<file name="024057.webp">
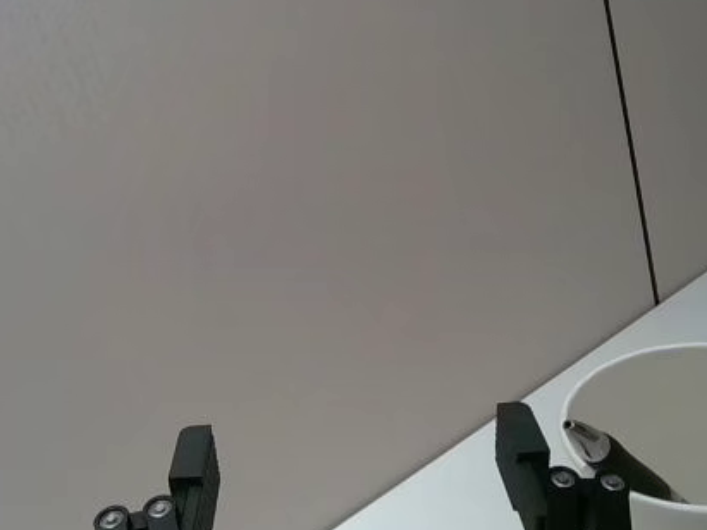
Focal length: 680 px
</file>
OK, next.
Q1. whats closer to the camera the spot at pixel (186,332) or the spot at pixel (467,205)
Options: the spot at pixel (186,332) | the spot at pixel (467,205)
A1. the spot at pixel (186,332)

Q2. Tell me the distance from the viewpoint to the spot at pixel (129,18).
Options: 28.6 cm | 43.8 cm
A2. 28.6 cm

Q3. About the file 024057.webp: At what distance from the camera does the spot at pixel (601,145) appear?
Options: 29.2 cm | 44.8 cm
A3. 44.8 cm

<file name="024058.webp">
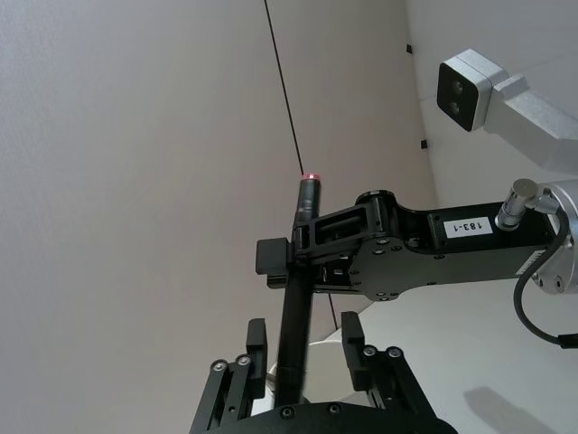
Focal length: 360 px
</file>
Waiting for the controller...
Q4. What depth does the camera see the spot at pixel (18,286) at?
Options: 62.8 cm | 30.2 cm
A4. 30.2 cm

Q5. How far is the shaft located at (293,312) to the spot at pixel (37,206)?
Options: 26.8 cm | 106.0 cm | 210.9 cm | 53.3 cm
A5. 26.8 cm

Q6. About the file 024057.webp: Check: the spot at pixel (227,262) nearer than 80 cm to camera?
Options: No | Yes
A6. Yes

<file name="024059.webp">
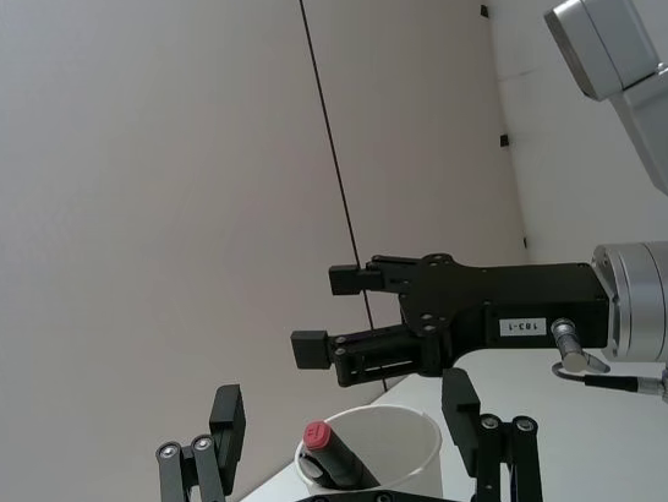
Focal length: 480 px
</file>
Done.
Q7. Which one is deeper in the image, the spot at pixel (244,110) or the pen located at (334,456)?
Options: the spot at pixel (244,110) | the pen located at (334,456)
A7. the spot at pixel (244,110)

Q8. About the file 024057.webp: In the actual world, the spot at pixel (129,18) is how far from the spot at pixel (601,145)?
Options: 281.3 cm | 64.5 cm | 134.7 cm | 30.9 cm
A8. 30.9 cm

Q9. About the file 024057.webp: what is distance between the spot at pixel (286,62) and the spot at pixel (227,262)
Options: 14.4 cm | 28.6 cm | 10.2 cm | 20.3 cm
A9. 10.2 cm

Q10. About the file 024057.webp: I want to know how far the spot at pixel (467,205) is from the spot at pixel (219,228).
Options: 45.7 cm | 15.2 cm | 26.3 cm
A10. 15.2 cm

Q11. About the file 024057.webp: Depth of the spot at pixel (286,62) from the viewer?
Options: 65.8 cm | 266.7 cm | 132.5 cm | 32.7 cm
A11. 32.7 cm

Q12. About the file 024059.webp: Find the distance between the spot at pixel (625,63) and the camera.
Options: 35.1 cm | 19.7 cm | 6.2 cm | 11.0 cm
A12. 19.7 cm

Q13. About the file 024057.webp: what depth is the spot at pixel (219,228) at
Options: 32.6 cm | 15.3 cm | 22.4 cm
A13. 32.6 cm

